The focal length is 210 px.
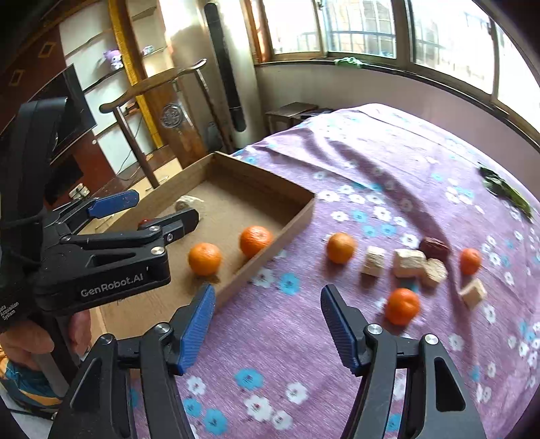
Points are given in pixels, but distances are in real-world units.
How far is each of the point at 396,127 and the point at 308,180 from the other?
35.5 cm

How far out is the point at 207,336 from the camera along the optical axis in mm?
182

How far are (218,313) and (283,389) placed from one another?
100 millimetres

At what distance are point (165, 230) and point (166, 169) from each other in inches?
64.90

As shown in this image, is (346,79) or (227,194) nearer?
(227,194)

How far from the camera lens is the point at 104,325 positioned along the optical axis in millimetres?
192

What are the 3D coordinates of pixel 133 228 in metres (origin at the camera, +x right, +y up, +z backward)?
(-0.211, 0.008, -0.280)

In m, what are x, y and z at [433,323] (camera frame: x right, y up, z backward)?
(0.167, -0.090, -0.142)

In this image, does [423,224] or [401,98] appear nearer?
[423,224]

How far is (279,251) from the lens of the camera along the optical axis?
0.756 ft

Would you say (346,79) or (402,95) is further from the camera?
(346,79)

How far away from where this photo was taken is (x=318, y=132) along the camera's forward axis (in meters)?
0.401

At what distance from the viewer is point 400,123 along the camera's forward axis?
43.0 cm

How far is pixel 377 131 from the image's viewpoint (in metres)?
0.407

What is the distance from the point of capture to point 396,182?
0.835ft

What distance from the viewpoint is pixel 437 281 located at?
15.6 cm

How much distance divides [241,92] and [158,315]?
1.864 m

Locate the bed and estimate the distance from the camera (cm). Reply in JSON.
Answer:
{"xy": [371, 152], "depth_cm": 34.7}
